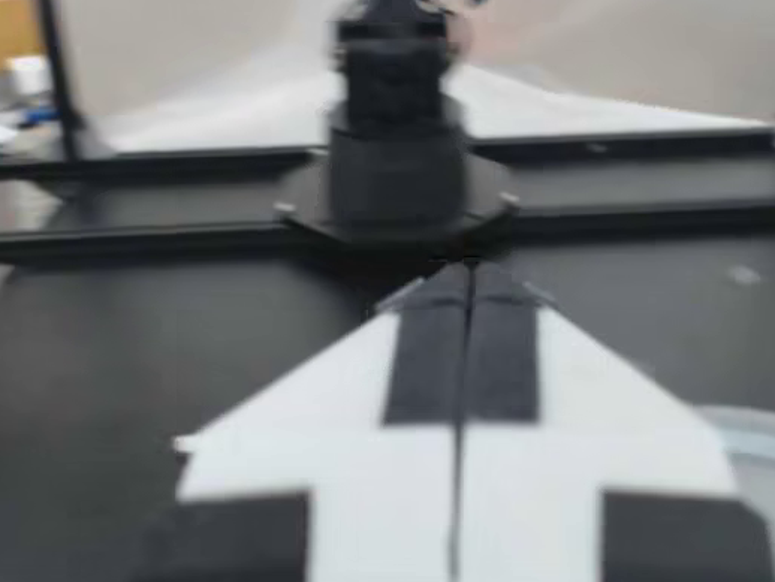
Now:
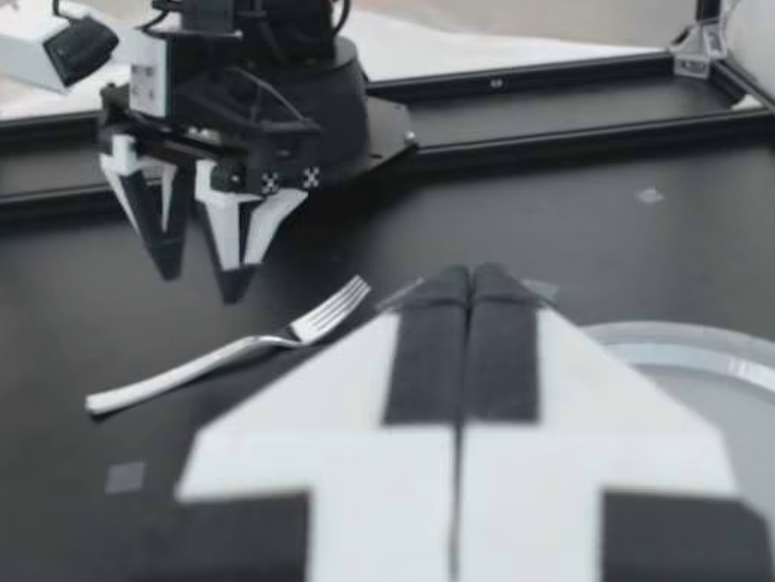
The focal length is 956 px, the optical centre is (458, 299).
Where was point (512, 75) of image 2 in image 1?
[615, 141]
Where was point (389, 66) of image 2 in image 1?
[496, 124]
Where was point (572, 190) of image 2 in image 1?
[666, 264]
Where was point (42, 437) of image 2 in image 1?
[137, 471]
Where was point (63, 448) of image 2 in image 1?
[156, 483]
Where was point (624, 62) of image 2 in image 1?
[727, 135]
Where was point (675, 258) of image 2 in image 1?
[767, 342]
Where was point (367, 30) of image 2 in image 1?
[478, 87]
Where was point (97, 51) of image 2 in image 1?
moved
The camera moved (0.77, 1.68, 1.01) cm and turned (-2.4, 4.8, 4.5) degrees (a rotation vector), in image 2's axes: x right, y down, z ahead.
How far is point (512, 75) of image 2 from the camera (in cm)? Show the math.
Match in image 1: (615, 141)
Lens distortion: small
With the camera's turn undone = (615, 141) rotated by (2.4, -4.8, -4.5) degrees = (520, 93)
Shift in y = 93 - 75 = 18 px
Pixels from centre = 93 - 299 = -206 px
Depth = (focal length * move down - pixels from centre * move ahead) / shift = (956 * 1.68 - (-206) * 1.01) / 18 = (1606.08 - (-208.06)) / 18 = 1814.14 / 18 = 100.8 cm
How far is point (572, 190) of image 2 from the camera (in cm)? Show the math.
Match in image 1: (666, 264)
Lens distortion: small
With the camera's turn undone = (666, 264) rotated by (2.4, -4.8, -4.5) degrees = (579, 212)
Shift in y = 212 - 190 = 22 px
Pixels from centre = 212 - 299 = -87 px
Depth = (focal length * move down - pixels from centre * move ahead) / shift = (956 * 1.68 - (-87) * 1.01) / 22 = (1606.08 - (-87.87)) / 22 = 1693.95 / 22 = 77.0 cm
